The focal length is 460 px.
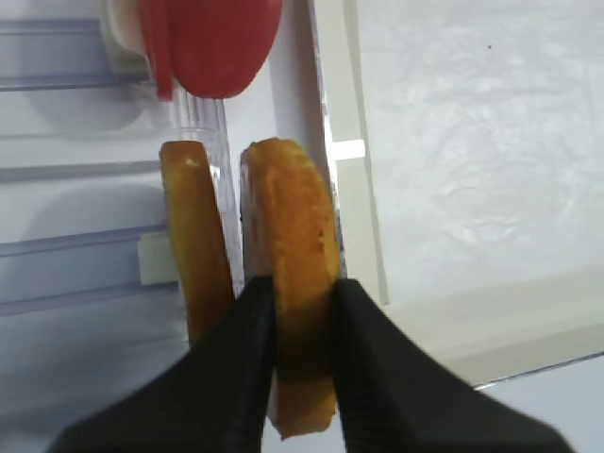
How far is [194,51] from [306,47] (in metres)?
0.088

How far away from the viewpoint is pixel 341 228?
0.269 m

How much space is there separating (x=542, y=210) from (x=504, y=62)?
0.332 ft

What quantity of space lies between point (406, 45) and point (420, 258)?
0.434ft

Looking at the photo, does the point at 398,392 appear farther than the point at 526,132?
No

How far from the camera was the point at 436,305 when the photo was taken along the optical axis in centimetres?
28.5

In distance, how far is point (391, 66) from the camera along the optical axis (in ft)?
0.938

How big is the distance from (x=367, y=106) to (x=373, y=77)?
1.8 cm

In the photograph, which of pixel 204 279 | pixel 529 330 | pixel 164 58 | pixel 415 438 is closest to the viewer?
pixel 415 438

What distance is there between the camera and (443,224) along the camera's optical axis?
11.41 inches

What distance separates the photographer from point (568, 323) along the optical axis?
0.311 meters

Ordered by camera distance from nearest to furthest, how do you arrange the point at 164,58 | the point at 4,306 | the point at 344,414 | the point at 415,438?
the point at 415,438 < the point at 344,414 < the point at 164,58 < the point at 4,306

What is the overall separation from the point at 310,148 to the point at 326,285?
0.171 m

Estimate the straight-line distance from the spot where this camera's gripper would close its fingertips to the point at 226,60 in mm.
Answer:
131

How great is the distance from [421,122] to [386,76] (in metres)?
0.036

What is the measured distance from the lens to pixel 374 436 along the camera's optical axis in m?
0.067

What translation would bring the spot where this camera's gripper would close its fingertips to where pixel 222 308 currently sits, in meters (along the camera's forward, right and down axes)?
(0.038, -0.029, 0.008)

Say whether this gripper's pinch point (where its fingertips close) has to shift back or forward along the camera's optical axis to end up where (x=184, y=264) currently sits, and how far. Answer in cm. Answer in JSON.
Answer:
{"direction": "forward", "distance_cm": 3.7}

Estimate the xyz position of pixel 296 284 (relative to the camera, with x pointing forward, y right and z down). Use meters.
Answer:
(0.108, -0.001, 0.019)

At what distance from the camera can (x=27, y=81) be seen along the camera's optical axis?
236 millimetres

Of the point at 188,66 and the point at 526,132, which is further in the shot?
the point at 526,132

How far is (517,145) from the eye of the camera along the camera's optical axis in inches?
12.08

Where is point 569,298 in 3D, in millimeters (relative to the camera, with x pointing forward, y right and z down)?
(312, 178, 63)

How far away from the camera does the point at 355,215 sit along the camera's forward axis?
0.900ft

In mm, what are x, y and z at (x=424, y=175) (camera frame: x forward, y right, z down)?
(288, 75, -18)

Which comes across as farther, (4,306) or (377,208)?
(377,208)

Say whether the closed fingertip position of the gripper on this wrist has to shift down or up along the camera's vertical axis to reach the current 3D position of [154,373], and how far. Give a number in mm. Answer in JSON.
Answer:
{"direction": "down", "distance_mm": 60}
